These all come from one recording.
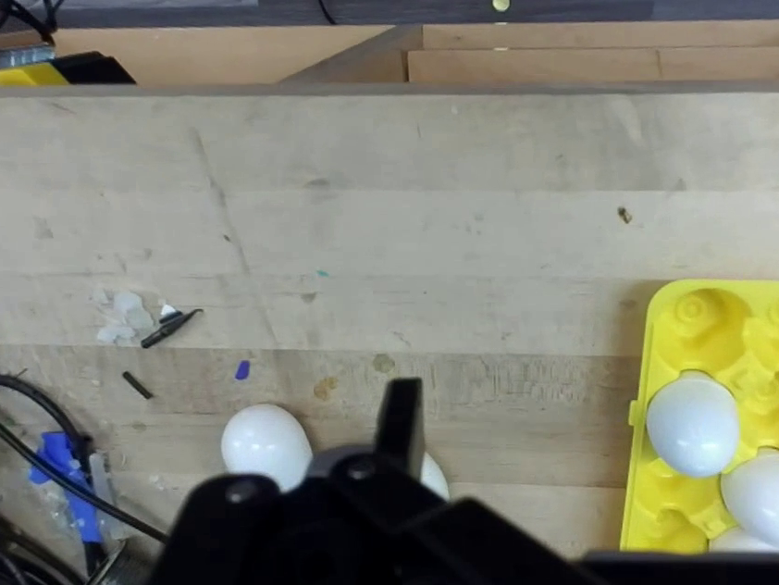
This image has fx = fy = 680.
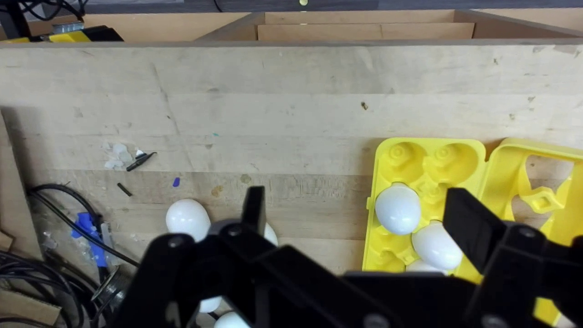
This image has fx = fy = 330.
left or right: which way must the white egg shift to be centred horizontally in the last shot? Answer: left
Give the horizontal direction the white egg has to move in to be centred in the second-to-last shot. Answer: left
